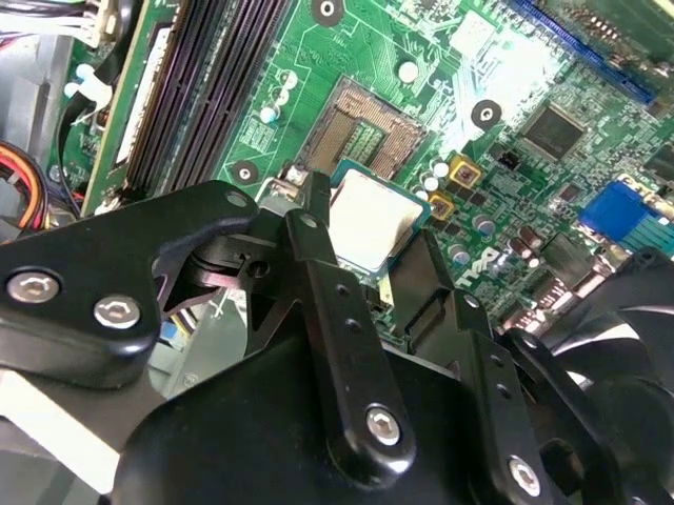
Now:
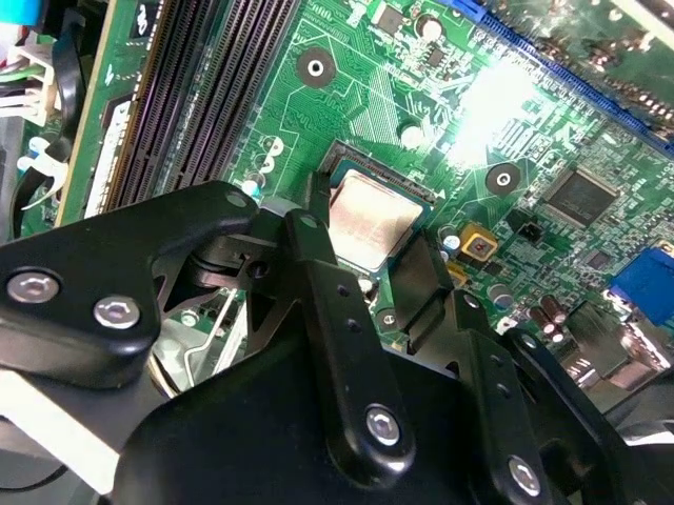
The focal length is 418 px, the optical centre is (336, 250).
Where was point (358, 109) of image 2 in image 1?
[362, 47]
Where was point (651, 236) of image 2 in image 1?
[615, 170]
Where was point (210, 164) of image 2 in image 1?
[232, 94]
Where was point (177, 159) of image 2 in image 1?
[204, 90]
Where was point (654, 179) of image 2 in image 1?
[616, 116]
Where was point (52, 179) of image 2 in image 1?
[94, 103]
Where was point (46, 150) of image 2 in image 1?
[95, 72]
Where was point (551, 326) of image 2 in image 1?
[528, 251]
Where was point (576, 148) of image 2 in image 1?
[549, 86]
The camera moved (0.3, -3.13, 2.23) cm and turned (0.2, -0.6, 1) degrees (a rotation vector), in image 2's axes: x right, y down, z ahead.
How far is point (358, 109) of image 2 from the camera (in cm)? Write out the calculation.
Same point in image 1: (362, 47)
Lens distortion: small
With the camera's turn undone = (362, 47) rotated by (-0.2, 0.6, -1) degrees = (363, 48)
Shift in y = 48 - 109 = -61 px
Pixels from centre = 48 - 250 = -202 px
Depth = (focal length * move down - pixels from centre * move ahead) / shift = (418 * (-3.13) - (-202) * 2.23) / (-61) = (-1308.34 - (-450.46)) / (-61) = -857.88 / (-61) = 14.1 cm
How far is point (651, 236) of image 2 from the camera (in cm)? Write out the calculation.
Same point in image 1: (615, 170)
Lens distortion: small
With the camera's turn undone = (615, 170) rotated by (-0.2, 0.6, -1) degrees = (620, 166)
Shift in y = 166 - 236 = -70 px
Pixels from centre = 166 - 250 = -84 px
Depth = (focal length * move down - pixels from centre * move ahead) / shift = (418 * (-3.13) - (-84) * 2.23) / (-70) = (-1308.34 - (-187.32)) / (-70) = -1121.02 / (-70) = 16.0 cm
